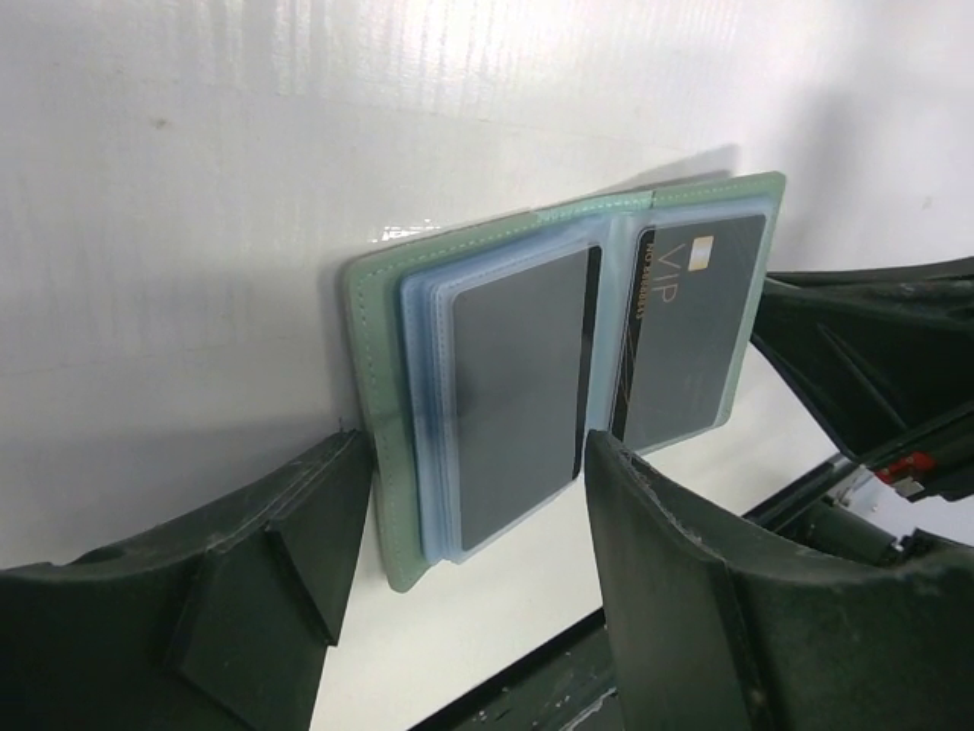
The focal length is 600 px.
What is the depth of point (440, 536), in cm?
17.4
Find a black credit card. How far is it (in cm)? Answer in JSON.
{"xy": [694, 267], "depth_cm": 19.2}
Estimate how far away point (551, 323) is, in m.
0.165
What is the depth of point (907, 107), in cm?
29.5
